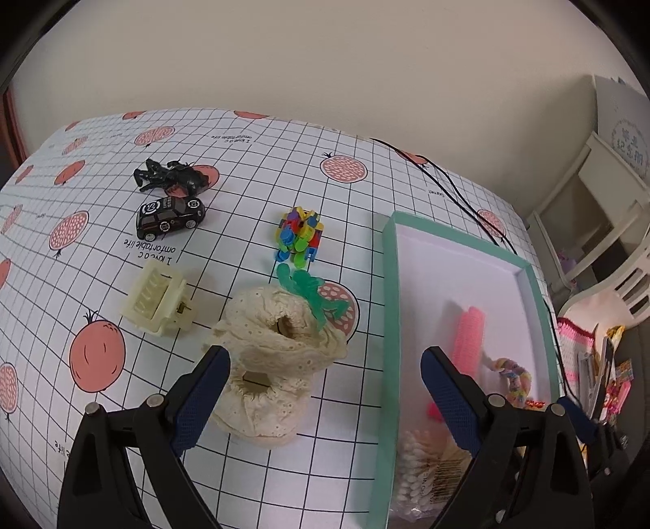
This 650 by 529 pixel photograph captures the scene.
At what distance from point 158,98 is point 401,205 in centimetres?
55.4

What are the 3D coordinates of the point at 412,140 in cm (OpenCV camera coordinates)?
(17.2, -26.7, 40.6)

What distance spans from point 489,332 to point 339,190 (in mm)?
240

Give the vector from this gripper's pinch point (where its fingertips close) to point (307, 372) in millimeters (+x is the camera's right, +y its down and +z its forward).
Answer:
(-9, 17, 2)

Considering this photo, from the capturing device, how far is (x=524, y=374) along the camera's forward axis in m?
0.175

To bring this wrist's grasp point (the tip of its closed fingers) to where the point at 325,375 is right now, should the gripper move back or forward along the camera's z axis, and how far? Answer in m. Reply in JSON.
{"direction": "forward", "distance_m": 0.046}

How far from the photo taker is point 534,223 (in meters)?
0.430

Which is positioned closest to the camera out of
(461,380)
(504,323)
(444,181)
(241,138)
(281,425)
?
(461,380)

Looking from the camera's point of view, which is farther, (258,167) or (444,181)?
(444,181)

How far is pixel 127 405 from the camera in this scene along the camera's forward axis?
126mm

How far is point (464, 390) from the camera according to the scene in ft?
0.244

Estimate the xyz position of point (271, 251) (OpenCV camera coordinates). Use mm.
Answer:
(-48, -25, 223)

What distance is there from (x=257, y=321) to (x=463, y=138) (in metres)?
0.489

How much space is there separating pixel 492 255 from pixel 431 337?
0.160 meters

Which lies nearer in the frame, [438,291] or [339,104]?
[438,291]

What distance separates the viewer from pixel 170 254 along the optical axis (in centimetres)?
19.9

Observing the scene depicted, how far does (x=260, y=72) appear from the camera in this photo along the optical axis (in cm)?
32.9

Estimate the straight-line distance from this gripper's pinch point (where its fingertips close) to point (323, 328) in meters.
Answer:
0.044

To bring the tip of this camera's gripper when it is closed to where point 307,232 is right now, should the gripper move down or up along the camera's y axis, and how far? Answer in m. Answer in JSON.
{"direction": "up", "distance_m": 0.072}

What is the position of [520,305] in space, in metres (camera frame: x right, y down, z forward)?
(0.263, 0.035, 0.257)

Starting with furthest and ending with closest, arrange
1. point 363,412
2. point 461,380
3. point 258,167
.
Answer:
point 258,167 > point 363,412 > point 461,380

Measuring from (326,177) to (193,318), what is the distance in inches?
8.97

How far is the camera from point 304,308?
0.178 metres

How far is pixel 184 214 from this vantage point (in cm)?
20.3

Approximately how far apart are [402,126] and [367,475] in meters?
0.511

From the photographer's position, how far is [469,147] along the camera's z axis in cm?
38.4
